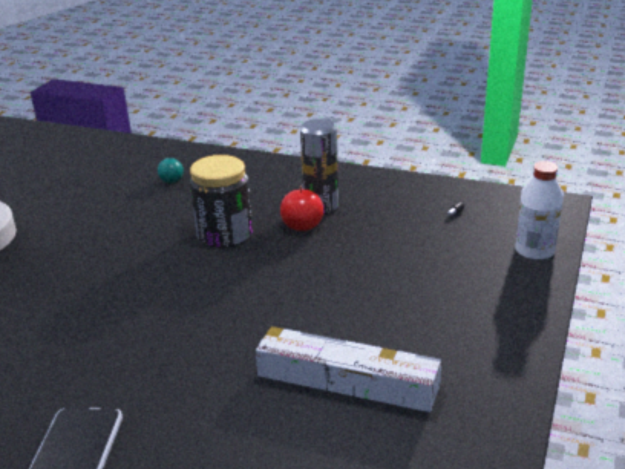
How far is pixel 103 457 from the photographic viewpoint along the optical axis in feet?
2.673

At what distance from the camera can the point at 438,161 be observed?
9.069 ft

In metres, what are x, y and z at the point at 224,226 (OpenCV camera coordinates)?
(-0.119, -0.011, 1.139)

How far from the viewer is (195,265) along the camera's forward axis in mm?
1125

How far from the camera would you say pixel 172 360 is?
0.952 metres

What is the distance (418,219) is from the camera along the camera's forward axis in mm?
1212

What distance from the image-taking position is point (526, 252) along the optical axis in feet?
3.644

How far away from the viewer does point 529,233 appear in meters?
1.095

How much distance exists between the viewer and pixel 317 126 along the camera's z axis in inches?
46.50

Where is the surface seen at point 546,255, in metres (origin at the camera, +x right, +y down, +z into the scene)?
(0.318, 0.028, 1.107)
